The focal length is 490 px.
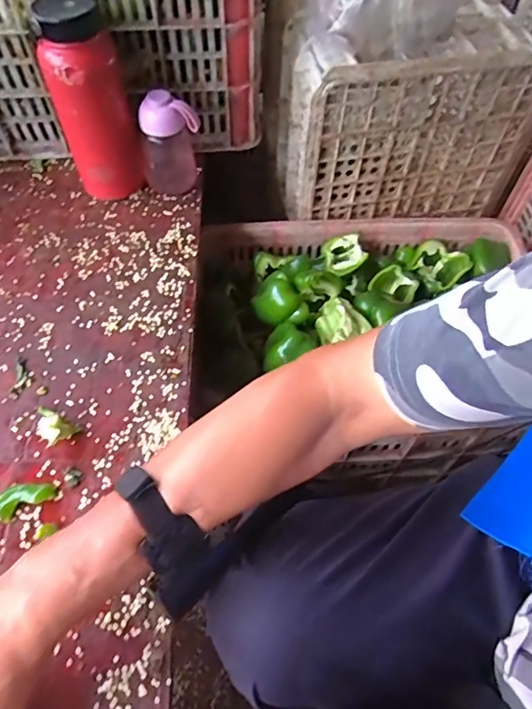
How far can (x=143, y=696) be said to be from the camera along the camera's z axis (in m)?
0.38

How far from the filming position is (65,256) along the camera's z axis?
0.63 m

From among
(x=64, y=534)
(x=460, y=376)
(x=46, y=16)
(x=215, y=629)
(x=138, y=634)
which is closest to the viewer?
(x=460, y=376)

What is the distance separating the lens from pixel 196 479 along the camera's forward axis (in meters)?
0.31

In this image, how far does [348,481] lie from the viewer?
45.0 cm

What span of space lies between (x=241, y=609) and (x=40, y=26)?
1.929ft

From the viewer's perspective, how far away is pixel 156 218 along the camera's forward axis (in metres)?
0.67

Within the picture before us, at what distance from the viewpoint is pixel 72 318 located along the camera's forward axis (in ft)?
1.88

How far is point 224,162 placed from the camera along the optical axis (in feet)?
3.37

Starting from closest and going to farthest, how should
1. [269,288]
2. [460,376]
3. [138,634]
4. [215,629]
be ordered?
1. [460,376]
2. [215,629]
3. [138,634]
4. [269,288]

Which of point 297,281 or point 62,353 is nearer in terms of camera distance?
point 62,353

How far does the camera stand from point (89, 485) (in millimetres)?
471

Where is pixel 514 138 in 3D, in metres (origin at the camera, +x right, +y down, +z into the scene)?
(0.367, -0.319, 0.724)

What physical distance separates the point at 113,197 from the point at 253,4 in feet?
0.99

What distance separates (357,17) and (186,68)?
0.23 metres

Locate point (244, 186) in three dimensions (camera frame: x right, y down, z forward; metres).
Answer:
(-0.048, -0.367, 1.065)

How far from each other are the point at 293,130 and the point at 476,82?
267 mm

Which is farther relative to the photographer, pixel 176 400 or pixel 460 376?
pixel 176 400

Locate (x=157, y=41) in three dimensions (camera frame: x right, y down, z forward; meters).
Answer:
(-0.136, -0.394, 0.612)

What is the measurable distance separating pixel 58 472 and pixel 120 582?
0.21 meters

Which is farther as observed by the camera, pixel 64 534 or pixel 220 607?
pixel 220 607

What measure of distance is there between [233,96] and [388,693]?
705 mm

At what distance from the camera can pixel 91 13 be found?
1.727 feet
